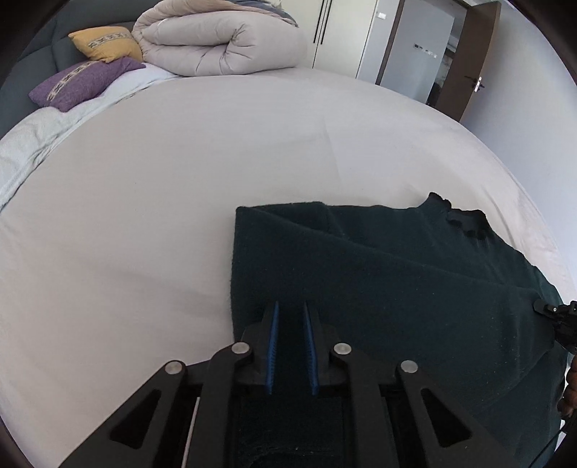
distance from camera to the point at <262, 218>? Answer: 0.136 m.
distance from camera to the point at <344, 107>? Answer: 0.396 m.
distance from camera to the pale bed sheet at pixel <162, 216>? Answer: 0.157 m.
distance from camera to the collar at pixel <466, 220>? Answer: 0.188 m.
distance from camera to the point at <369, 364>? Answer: 0.065 m.
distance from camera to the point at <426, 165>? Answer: 0.286 m.
